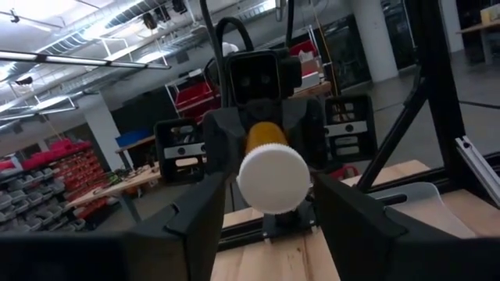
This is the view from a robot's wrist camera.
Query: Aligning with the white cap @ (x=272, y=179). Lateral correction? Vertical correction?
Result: The offset is 0.1 inches to the left and 0.5 inches up.
